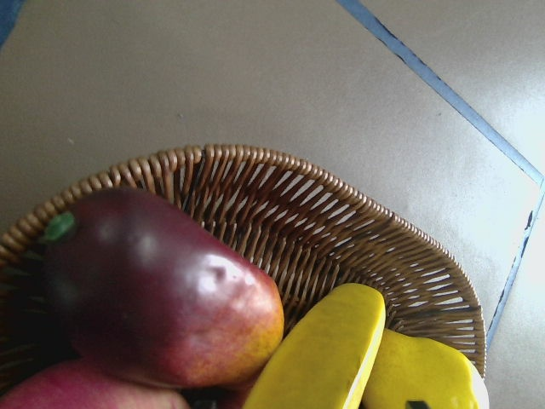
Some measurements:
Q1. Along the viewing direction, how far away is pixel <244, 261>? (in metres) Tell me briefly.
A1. The camera is separated from pixel <244, 261> by 0.159 metres.

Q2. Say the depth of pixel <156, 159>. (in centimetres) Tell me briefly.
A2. The estimated depth of pixel <156, 159> from the camera is 14.6 centimetres.

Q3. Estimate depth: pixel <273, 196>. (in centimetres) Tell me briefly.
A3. The z-distance from the camera to pixel <273, 196> is 19.2 centimetres.

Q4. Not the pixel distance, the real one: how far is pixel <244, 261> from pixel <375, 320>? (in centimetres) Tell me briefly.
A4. The actual distance between pixel <244, 261> and pixel <375, 320> is close to 6.2 centimetres.

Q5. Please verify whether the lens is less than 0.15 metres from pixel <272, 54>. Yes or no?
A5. no

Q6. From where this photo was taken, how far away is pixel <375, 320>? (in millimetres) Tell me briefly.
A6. Pixel <375, 320> sits 168 millimetres from the camera.

